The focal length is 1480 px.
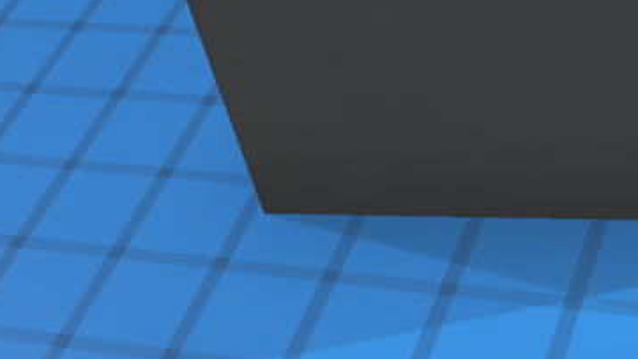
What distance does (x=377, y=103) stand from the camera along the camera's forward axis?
41.9 centimetres

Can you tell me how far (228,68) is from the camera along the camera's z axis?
42.5cm

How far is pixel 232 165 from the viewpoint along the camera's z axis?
19.14 inches

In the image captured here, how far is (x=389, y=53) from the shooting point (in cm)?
40.5

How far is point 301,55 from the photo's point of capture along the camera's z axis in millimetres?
414

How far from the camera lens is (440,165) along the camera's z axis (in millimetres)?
430
